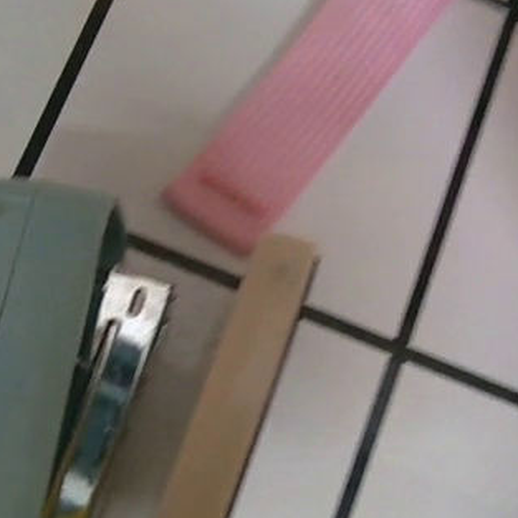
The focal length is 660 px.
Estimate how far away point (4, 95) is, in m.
0.156
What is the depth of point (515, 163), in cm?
16.8
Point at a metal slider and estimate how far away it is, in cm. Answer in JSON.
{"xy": [133, 310], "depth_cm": 13.3}
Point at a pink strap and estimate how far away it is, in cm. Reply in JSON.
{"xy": [295, 116], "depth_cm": 16.3}
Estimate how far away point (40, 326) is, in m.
0.117
